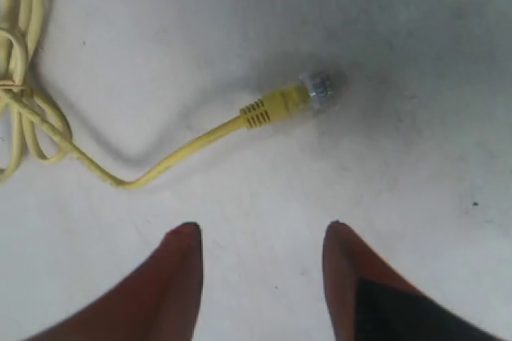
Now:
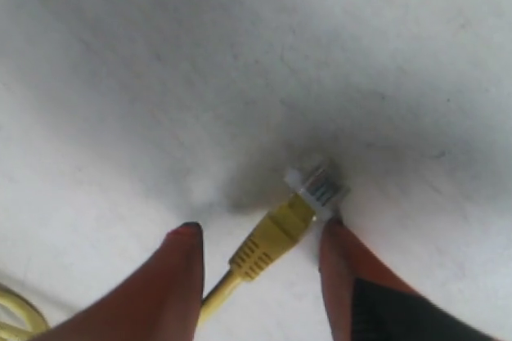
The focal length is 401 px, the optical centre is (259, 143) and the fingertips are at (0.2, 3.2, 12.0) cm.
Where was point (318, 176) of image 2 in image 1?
[321, 78]
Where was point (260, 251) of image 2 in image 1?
[263, 108]
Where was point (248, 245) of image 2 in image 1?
[257, 103]
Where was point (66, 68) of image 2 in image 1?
out of view
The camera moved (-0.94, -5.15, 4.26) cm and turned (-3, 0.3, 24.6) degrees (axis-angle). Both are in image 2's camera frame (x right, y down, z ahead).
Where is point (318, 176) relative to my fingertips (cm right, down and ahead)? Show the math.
Same point in image 1: (321, 78)
Lens distortion: small
Without the rotation = (321, 78) rotated by (3, -0.3, -24.6) degrees = (282, 37)
Shift in y = 37 - 176 = -139 px
Pixels from centre = 37 - 143 = -106 px
Depth = (focal length * move down - pixels from centre * move ahead) / shift = (401 * (-5.15) - (-106) * 4.26) / (-139) = (-2065.15 - (-451.56)) / (-139) = -1613.59 / (-139) = 11.6 cm
Right of the camera = (x - centre x) * depth / focal length = (318 - 259) * 11.6 / 401 = 1.7 cm
Down from the camera = (y - centre y) * depth / focal length = (176 - 143) * 11.6 / 401 = 1.0 cm
Offset = (right, down, depth) - fingertips = (1.7, 1.0, 11.6) - (0.2, 3.2, 12.0) = (1.5, -2.2, -0.4) cm
Is that point where the fingertips would close? no
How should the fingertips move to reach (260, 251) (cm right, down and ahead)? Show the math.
Same point in image 1: (263, 108)
Lens distortion: small
Without the rotation = (263, 108) rotated by (3, -0.3, -24.6) degrees = (242, 89)
Shift in y = 89 - 251 = -162 px
Pixels from centre = 89 - 143 = -54 px
Depth = (focal length * move down - pixels from centre * move ahead) / shift = (401 * (-5.15) - (-54) * 4.26) / (-162) = (-2065.15 - (-230.04)) / (-162) = -1835.11 / (-162) = 11.3 cm
Right of the camera = (x - centre x) * depth / focal length = (260 - 259) * 11.3 / 401 = 0.0 cm
Down from the camera = (y - centre y) * depth / focal length = (251 - 143) * 11.3 / 401 = 3.0 cm
Offset = (right, down, depth) - fingertips = (0.0, 3.0, 11.3) - (0.2, 3.2, 12.0) = (-0.2, -0.2, -0.7) cm
Is that point where the fingertips would close? yes
